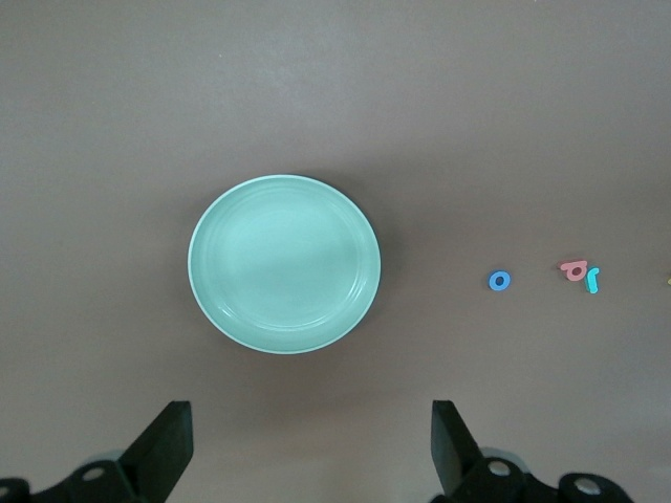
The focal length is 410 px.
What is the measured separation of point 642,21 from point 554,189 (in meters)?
0.173

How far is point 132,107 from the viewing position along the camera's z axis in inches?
15.03

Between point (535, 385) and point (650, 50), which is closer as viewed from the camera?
point (650, 50)

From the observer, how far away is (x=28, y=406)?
1.554 ft

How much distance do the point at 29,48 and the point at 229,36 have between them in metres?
0.176

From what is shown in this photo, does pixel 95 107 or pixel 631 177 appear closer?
pixel 95 107

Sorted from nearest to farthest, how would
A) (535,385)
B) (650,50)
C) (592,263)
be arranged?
(650,50), (592,263), (535,385)

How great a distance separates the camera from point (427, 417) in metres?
0.526

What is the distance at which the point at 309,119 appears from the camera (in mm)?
399

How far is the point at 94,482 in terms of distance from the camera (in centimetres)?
9.9

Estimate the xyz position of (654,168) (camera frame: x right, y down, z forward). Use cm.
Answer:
(34.8, -9.7, 44.4)

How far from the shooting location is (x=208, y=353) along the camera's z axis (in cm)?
47.1

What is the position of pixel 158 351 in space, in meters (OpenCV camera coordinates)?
(-0.207, 0.110, 0.465)

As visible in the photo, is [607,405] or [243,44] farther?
[607,405]

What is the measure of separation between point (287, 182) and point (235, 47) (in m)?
0.132

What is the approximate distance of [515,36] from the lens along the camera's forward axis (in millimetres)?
389

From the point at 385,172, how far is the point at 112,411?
1.398 feet

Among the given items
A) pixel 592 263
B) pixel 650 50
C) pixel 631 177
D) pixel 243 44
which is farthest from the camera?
pixel 592 263

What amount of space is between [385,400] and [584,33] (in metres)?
0.456

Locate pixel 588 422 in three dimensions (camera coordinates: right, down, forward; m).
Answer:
(0.343, 0.229, 0.552)

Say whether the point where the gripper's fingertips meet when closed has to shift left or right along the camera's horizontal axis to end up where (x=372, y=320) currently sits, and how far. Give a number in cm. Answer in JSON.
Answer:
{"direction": "right", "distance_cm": 5.0}

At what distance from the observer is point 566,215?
0.453m

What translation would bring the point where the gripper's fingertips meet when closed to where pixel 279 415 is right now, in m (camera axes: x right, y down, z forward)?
(-0.064, 0.137, 0.342)

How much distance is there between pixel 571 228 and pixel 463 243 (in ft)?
0.415

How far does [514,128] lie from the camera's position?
41.7 cm

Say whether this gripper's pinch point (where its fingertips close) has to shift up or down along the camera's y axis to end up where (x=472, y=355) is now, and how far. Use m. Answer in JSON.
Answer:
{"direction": "down", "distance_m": 0.061}

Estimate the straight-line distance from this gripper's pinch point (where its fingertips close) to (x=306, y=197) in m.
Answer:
0.282
